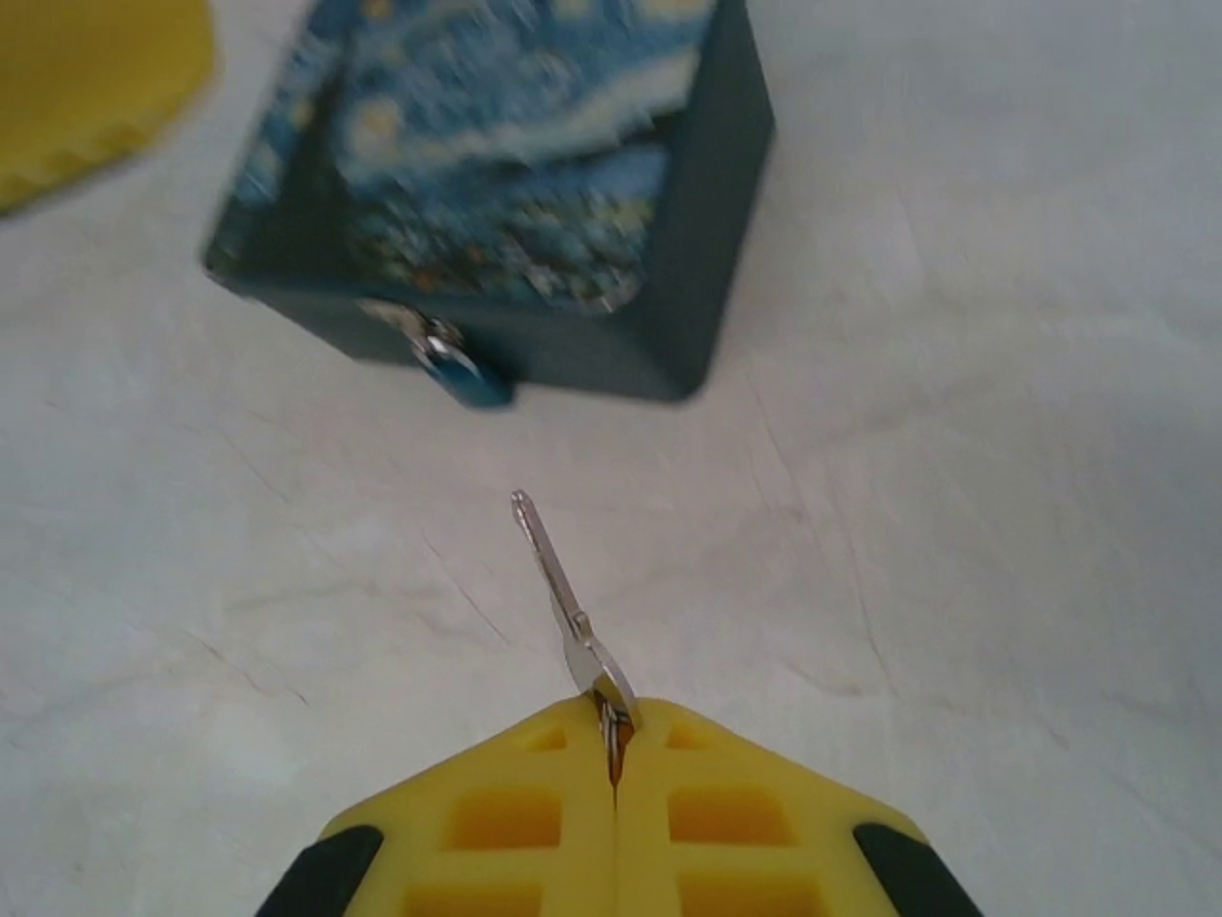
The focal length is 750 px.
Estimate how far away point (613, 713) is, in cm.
8.5
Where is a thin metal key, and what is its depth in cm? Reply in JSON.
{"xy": [604, 669], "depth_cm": 8.8}
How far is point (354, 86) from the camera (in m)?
0.261
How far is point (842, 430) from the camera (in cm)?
23.6
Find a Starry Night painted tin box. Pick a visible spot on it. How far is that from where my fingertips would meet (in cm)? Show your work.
Where the fingertips would meet: pixel (614, 744), depth ≈ 9.3 cm
Starry Night painted tin box: pixel (493, 195), depth ≈ 22.0 cm
Forward = object depth − fingertip depth = 22.0 − 9.3 = 12.7 cm
Right of the fingertips ≈ -3.3 cm
Down from the fingertips ≈ -11.3 cm
Total distance = √(forward² + right² + down²) = √(12.7² + (-3.3)² + (-11.3)²) = 17.3 cm
